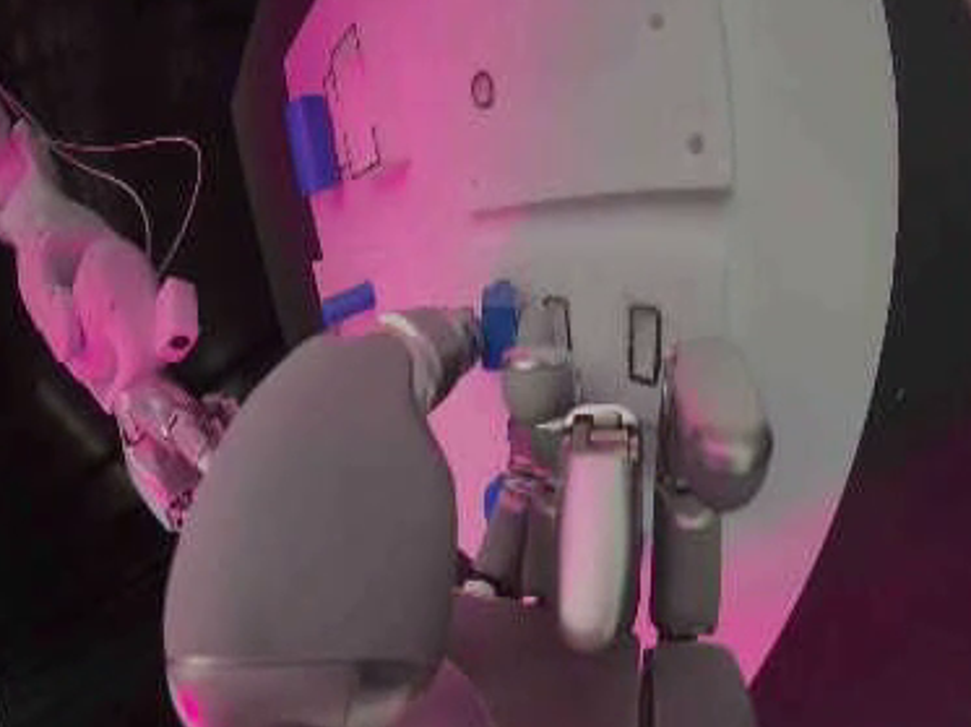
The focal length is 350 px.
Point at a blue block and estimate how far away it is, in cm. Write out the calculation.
Pixel: (311, 139)
Endpoints: (302, 96), (321, 191)
Size in the image = sqrt((321 - 302)**2 + (191 - 96)**2) = 97 px
Actual size ~ 5.9 cm
Depth = focal length * actual size / size in the image = 350 * 5.9 / 97 = 21.3 cm
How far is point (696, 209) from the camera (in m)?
0.089
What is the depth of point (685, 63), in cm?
7.1
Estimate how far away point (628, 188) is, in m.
0.098
